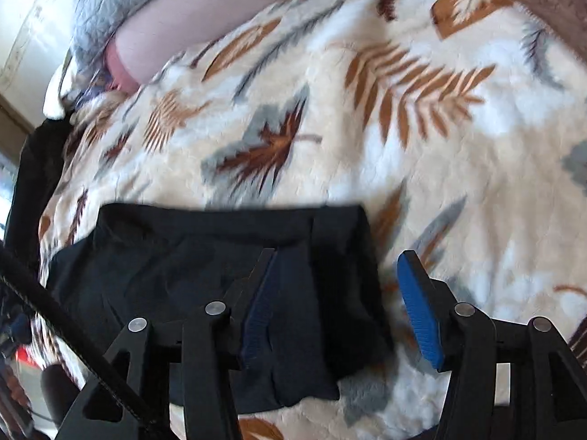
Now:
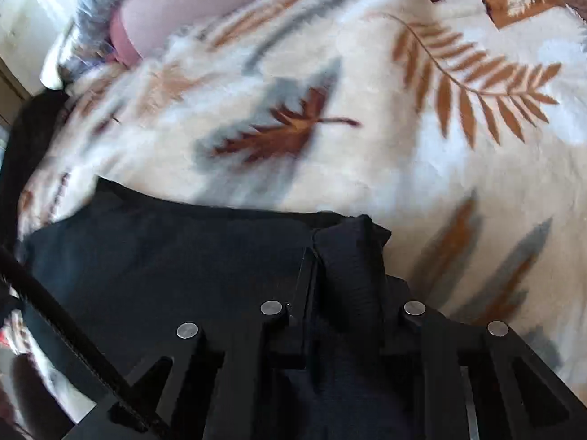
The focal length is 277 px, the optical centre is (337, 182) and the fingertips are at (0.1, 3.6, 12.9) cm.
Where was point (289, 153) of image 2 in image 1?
[273, 165]
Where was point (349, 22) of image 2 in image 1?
[316, 50]
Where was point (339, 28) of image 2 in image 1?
[307, 57]
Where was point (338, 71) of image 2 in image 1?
[306, 97]
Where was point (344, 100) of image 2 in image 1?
[311, 121]
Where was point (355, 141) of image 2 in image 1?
[319, 152]
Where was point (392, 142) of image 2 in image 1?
[344, 151]
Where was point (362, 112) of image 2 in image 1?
[323, 130]
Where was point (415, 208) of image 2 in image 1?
[360, 197]
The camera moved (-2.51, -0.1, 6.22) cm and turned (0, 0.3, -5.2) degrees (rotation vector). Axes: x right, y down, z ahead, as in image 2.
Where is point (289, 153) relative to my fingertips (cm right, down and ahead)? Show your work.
In image 1: (273, 165)
Lens distortion: small
With the camera's turn undone = (273, 165) rotated by (0, -0.3, 5.2) degrees = (273, 159)
Shift in x = 273 - 289 = -16 px
Pixels from centre = 273 - 337 = -64 px
Depth = (focal length · move right - pixels from centre · move ahead) / shift = (277 · (-2.51) - (-64) · 6.22) / (-16) = (-695.27 - (-398.08)) / (-16) = -297.19 / (-16) = 18.6 cm
Right of the camera = (x - centre x) · depth / focal length = (289 - 337) · 18.6 / 277 = -3.2 cm
Down from the camera = (y - centre y) · depth / focal length = (153 - 182) · 18.6 / 277 = -1.9 cm
From the fingertips = (right, down, depth) - fingertips = (-3.2, -1.9, 18.6) - (0.1, 3.6, 12.9) = (-3.3, -5.5, 5.7) cm
Would the fingertips close on that exact spot? no
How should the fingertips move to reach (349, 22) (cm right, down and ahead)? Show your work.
In image 1: (316, 50)
Lens distortion: too large to triangulate
Depth by eye ≈ 23.1 cm
Right of the camera ≈ 1.2 cm
Down from the camera ≈ -15.3 cm
From the fingertips = (right, down, depth) - fingertips = (1.2, -15.3, 23.1) - (0.1, 3.6, 12.9) = (1.1, -18.9, 10.2) cm
Would the fingertips close on that exact spot? no
